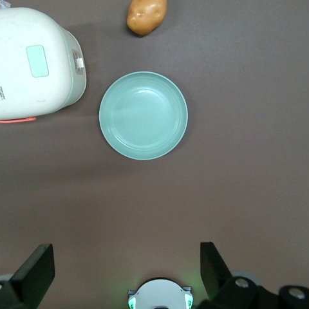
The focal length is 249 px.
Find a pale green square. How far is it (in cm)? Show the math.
Pixel: (38, 61)
Endpoints: (34, 45), (40, 76)
Size in pixels = √((40 - 34)² + (76 - 45)²) = 32 px
True size ≈ 4.4 cm
Depth = focal length × true size / size in pixels = 249 × 4.4 / 32 = 34.2 cm
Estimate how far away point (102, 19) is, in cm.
51.8
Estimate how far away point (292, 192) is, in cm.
62.6
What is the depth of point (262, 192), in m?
0.628
